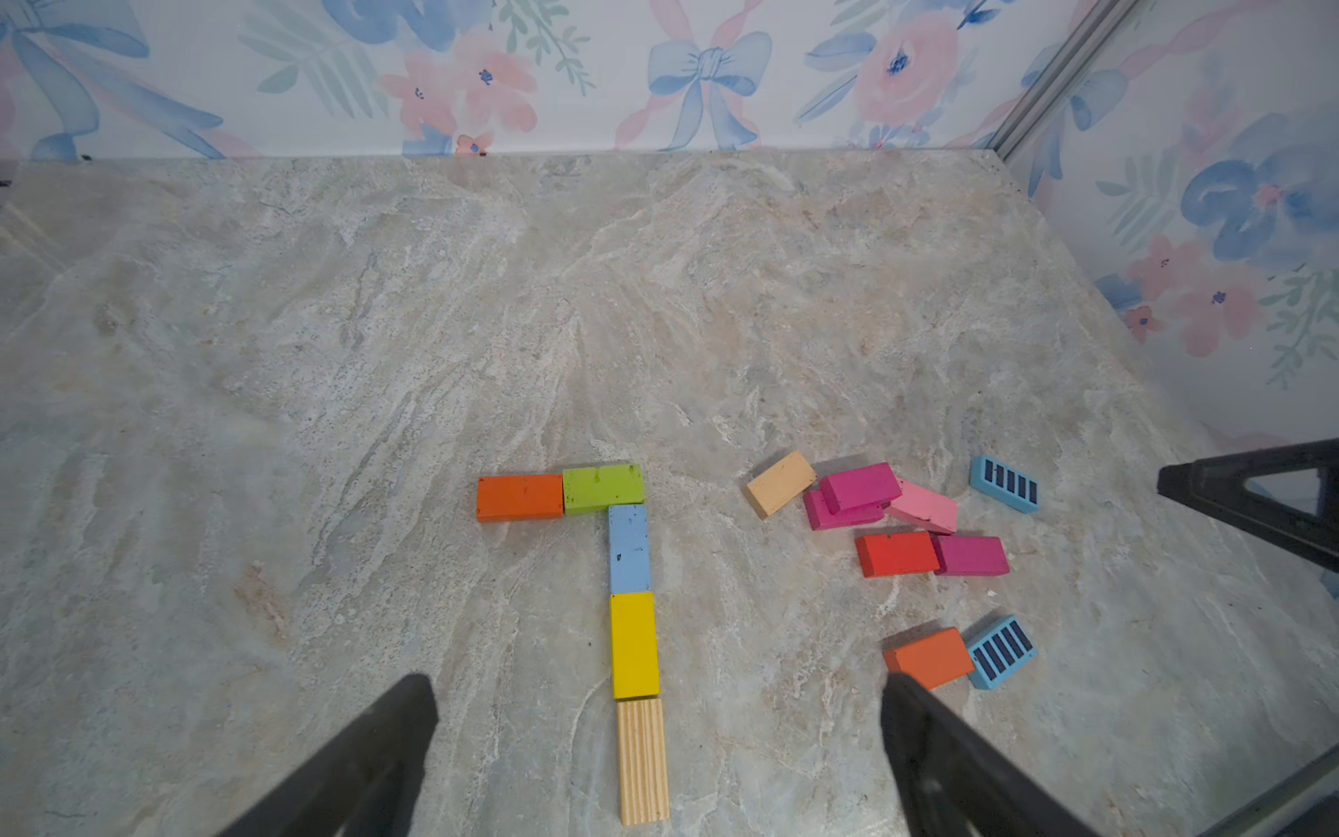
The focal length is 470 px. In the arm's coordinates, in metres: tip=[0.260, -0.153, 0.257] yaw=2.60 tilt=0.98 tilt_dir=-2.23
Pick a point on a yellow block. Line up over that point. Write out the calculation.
Yellow block: pixel (634, 644)
Spot straight below the gripper: (592, 696)
Offset right in the image ≈ 0.026 m
Offset up in the image ≈ 0.029 m
Image right, in the arm's axes = (cos(yaw), sin(yaw)) = (cos(2.60), sin(2.60)) = (-0.857, 0.516)
Image up, in the arm's axes = (-sin(yaw), cos(yaw)) = (-0.516, -0.857)
Move = offset right * image right + offset up * image up = 0.026 * (-0.857, 0.516) + 0.029 * (-0.516, -0.857) = (-0.037, -0.011) m
Target = tip + move = (0.260, -0.153) + (-0.037, -0.011) = (0.223, -0.164) m
Length of the move = sqrt((-0.037)^2 + (-0.011)^2) = 0.039 m
Lined up to begin with (within 0.02 m)? 0.039 >= 0.02, so no
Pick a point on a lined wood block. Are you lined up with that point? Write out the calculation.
Lined wood block: pixel (641, 761)
Spot straight below the gripper: (592, 696)
Offset right in the image ≈ 0.031 m
Offset up in the image ≈ -0.033 m
Image right, in the arm's axes = (cos(yaw), sin(yaw)) = (cos(2.60), sin(2.60)) = (-0.857, 0.516)
Image up, in the arm's axes = (-sin(yaw), cos(yaw)) = (-0.516, -0.857)
Move = offset right * image right + offset up * image up = 0.031 * (-0.857, 0.516) + (-0.033) * (-0.516, -0.857) = (-0.010, 0.044) m
Target = tip + move = (0.260, -0.153) + (-0.010, 0.044) = (0.250, -0.109) m
Length of the move = sqrt((-0.010)^2 + 0.044^2) = 0.045 m
Lined up (within 0.02 m)? 0.045 >= 0.02, so no
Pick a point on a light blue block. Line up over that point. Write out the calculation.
Light blue block: pixel (630, 548)
Spot straight below the gripper: (592, 696)
Offset right in the image ≈ 0.021 m
Offset up in the image ≈ 0.090 m
Image right, in the arm's axes = (cos(yaw), sin(yaw)) = (cos(2.60), sin(2.60)) = (-0.857, 0.516)
Image up, in the arm's axes = (-sin(yaw), cos(yaw)) = (-0.516, -0.857)
Move = offset right * image right + offset up * image up = 0.021 * (-0.857, 0.516) + 0.090 * (-0.516, -0.857) = (-0.064, -0.066) m
Target = tip + move = (0.260, -0.153) + (-0.064, -0.066) = (0.196, -0.219) m
Length of the move = sqrt((-0.064)^2 + (-0.066)^2) = 0.092 m
Lined up to begin with (within 0.02 m)? 0.092 >= 0.02, so no
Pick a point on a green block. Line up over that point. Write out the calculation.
Green block: pixel (602, 486)
Spot straight below the gripper: (592, 696)
Offset right in the image ≈ -0.002 m
Offset up in the image ≈ 0.133 m
Image right, in the arm's axes = (cos(yaw), sin(yaw)) = (cos(2.60), sin(2.60)) = (-0.857, 0.516)
Image up, in the arm's axes = (-sin(yaw), cos(yaw)) = (-0.516, -0.857)
Move = offset right * image right + offset up * image up = -0.002 * (-0.857, 0.516) + 0.133 * (-0.516, -0.857) = (-0.067, -0.115) m
Target = tip + move = (0.260, -0.153) + (-0.067, -0.115) = (0.193, -0.268) m
Length of the move = sqrt((-0.067)^2 + (-0.115)^2) = 0.133 m
Lined up to begin with (within 0.02 m)? 0.133 >= 0.02, so no
